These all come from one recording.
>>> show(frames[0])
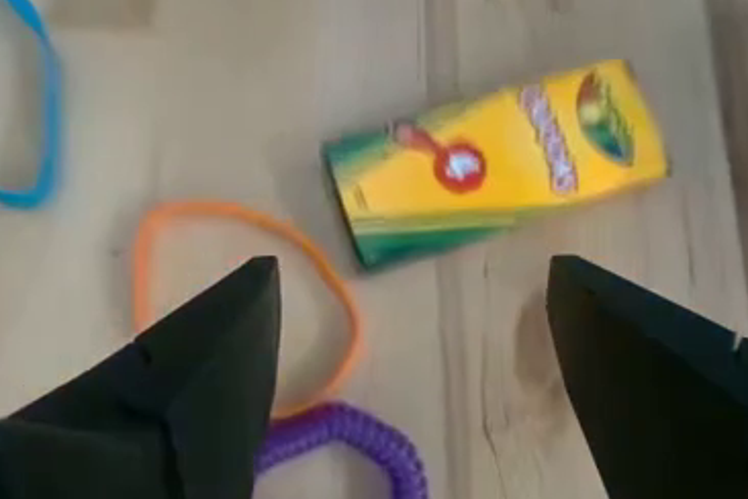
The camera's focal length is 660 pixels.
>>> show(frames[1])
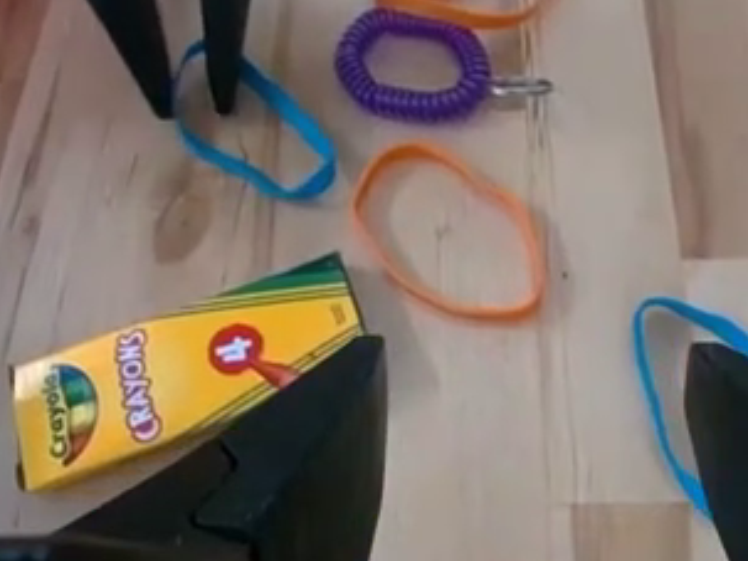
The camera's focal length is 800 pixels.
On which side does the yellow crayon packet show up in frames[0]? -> right
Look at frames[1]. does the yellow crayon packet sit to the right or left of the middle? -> left
